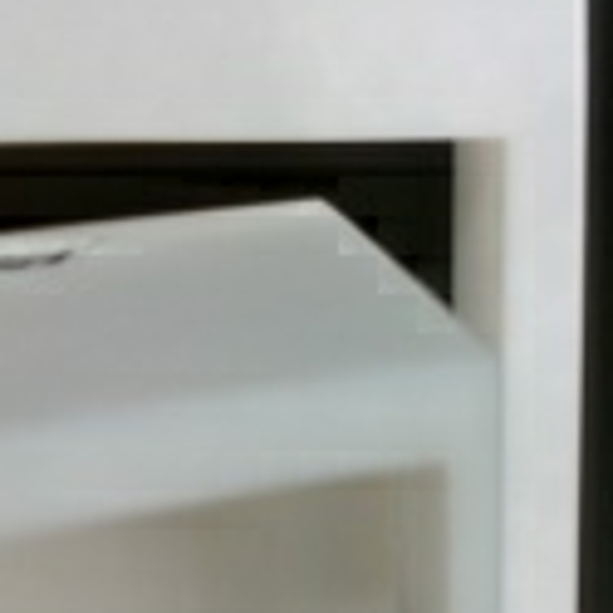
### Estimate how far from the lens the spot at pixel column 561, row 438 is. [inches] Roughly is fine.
Roughly 7 inches.

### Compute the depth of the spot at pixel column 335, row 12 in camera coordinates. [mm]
Roughly 157 millimetres.

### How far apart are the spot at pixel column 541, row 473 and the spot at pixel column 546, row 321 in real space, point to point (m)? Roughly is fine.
Roughly 0.02 metres.

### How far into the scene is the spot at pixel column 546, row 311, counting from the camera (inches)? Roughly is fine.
Roughly 7 inches.

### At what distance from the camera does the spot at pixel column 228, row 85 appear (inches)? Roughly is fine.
Roughly 6 inches.

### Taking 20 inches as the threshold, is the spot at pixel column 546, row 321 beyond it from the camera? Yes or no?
No.

